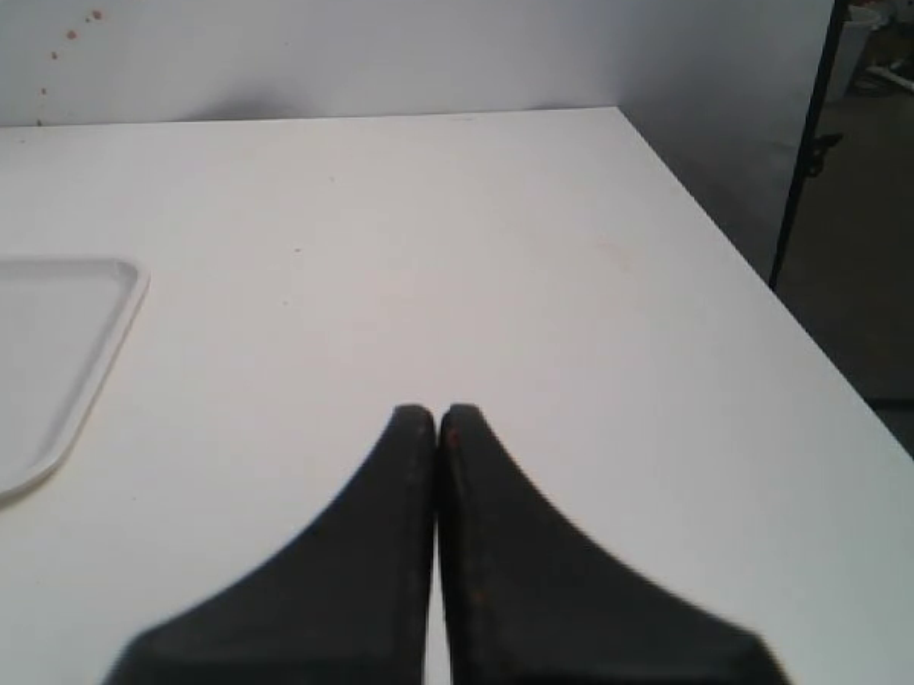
| the tray @ (31, 327) lateral offset from the jaws | 0.224 m left |
| gripper approach distance the tray @ (31, 327) | 0.303 m |
